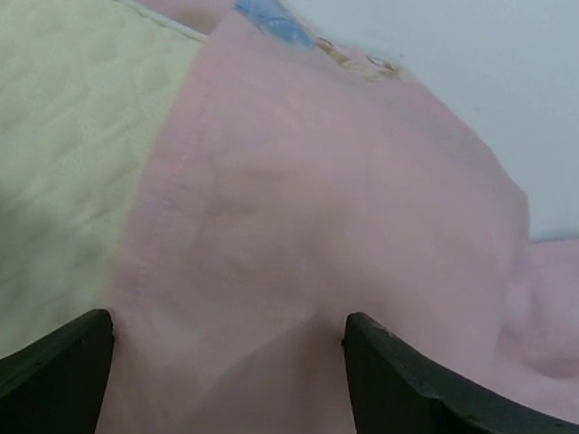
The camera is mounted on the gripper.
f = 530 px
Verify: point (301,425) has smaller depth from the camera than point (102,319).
No
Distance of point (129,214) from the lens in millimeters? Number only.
155
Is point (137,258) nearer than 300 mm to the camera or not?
Yes
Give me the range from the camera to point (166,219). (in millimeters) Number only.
158
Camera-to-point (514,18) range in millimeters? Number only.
296
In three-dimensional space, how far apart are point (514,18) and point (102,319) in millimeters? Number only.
266
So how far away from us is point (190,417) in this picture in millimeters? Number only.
149
